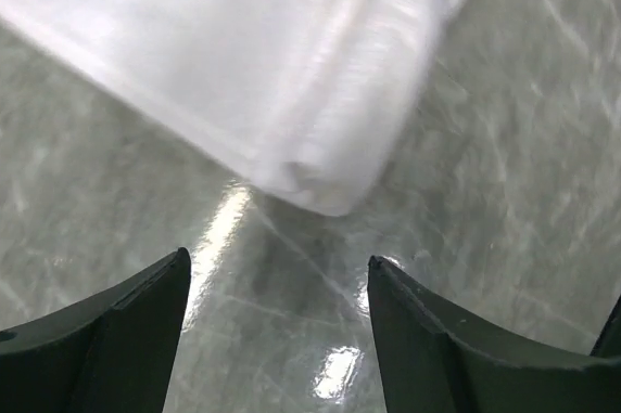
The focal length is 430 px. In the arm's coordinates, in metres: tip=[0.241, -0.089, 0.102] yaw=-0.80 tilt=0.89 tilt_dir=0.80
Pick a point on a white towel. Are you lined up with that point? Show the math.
White towel: pixel (286, 62)
Where the gripper would land if lowered straight down: (290, 246)
Gap right in the picture ≈ -0.004 m
Gap up in the picture ≈ 0.105 m
Picture right, in the arm's axes = (cos(yaw), sin(yaw)) = (cos(-0.80), sin(-0.80)) = (0.697, -0.717)
Picture up, in the arm's axes = (-sin(yaw), cos(yaw)) = (0.717, 0.697)
Move = gap right × picture right + gap up × picture up = -0.004 × (0.697, -0.717) + 0.105 × (0.717, 0.697) = (0.072, 0.076) m
Goal = tip + move = (0.241, -0.089) + (0.072, 0.076) = (0.313, -0.013) m
Length of the move = √(0.072² + 0.076²) = 0.105 m
Lined up (within 0.02 m)? 0.105 ≥ 0.02, so no
